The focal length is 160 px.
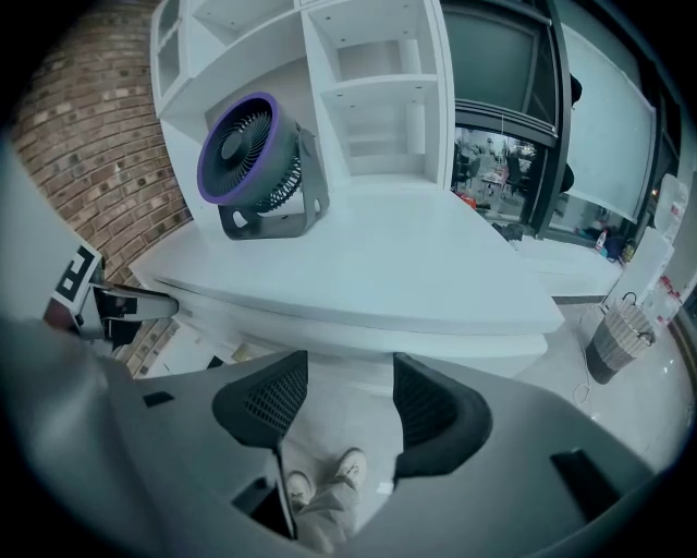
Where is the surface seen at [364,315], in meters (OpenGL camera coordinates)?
(0.009, -0.026, -0.101)

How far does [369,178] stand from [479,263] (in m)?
0.460

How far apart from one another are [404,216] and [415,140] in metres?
0.502

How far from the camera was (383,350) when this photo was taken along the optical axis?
0.100m

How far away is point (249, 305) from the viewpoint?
0.129m

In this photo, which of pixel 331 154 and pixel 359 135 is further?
pixel 359 135

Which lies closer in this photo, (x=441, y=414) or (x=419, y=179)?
(x=441, y=414)

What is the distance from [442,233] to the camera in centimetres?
16.7

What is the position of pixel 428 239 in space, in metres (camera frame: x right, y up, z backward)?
(0.081, 0.036, -0.160)

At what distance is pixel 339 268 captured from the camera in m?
0.138

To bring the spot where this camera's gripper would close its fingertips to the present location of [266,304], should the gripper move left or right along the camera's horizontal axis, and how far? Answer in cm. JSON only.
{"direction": "left", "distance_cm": 5.9}

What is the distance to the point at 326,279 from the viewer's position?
0.129 m

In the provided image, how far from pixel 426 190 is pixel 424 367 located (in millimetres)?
371

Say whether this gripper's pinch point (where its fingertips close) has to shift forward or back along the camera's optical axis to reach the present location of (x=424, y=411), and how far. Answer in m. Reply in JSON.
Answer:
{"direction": "back", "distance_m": 0.048}

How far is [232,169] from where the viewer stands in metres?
0.163

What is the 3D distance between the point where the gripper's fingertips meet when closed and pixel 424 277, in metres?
0.081

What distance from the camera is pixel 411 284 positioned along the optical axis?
11.4 cm

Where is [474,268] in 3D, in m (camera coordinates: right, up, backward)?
(0.103, 0.005, -0.118)

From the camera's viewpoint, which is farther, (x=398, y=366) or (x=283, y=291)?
(x=283, y=291)

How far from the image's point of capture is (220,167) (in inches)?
6.62

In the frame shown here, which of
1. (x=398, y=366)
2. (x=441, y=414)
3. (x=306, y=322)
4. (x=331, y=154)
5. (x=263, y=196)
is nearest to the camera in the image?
(x=441, y=414)

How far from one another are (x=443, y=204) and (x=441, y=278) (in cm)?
20.1

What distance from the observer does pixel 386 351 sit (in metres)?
0.100

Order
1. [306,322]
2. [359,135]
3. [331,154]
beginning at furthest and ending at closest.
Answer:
[359,135] → [331,154] → [306,322]

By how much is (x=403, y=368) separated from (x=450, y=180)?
40.6 cm

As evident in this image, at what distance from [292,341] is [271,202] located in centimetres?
18.1

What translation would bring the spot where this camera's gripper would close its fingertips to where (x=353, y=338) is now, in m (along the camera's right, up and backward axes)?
(0.009, 0.008, -0.004)
